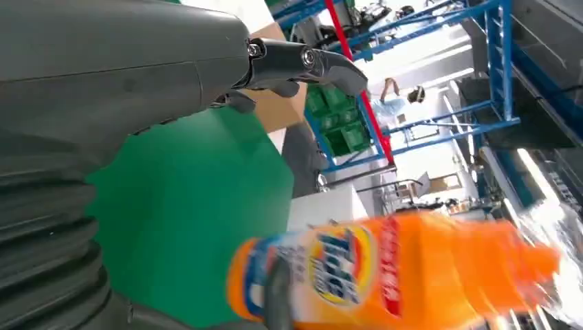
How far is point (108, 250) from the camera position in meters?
0.335

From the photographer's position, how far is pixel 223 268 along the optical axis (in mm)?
498

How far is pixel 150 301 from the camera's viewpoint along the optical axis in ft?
1.184
